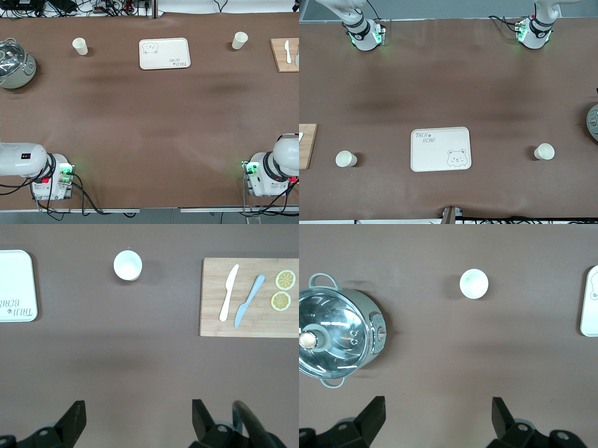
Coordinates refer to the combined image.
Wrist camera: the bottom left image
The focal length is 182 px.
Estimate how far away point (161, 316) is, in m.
0.580
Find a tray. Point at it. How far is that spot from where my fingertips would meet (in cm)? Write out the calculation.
Where the fingertips would meet: pixel (138, 402), depth ≈ 16.4 cm
Tray: pixel (16, 284), depth ≈ 57.6 cm
Forward = object depth - fingertip depth = 57.6 - 16.4 = 41.2 cm
Right of the fingertips ≈ -42.0 cm
Down from the fingertips ≈ -22.7 cm
Straight-line distance = sqrt(forward^2 + right^2 + down^2) = sqrt(41.2^2 + (-42.0)^2 + (-22.7)^2) = 63.1 cm
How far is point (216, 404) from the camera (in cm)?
61.7
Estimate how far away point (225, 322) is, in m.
0.566
